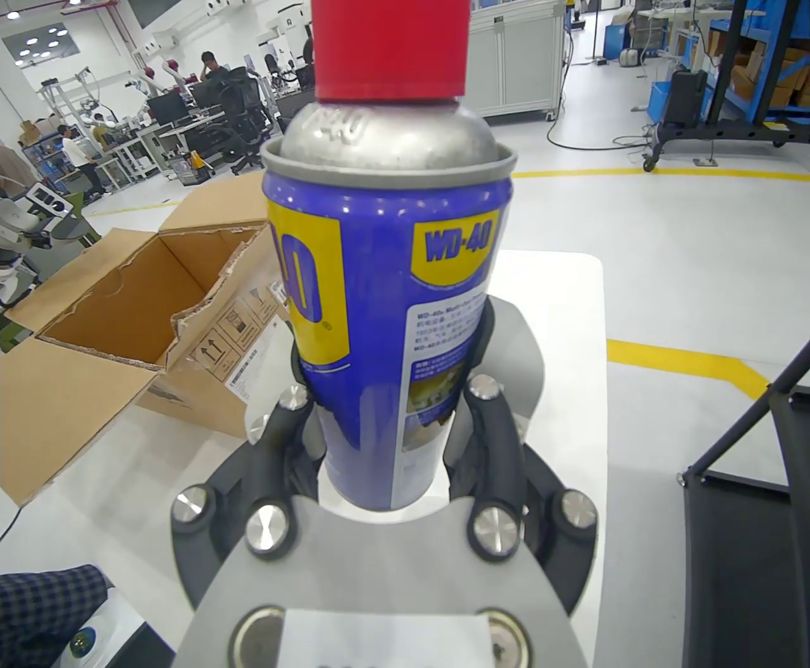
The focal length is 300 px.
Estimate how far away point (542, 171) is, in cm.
235.7
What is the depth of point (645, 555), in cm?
67.6
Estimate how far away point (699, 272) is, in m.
1.274
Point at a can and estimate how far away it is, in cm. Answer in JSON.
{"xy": [385, 284], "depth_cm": 6.8}
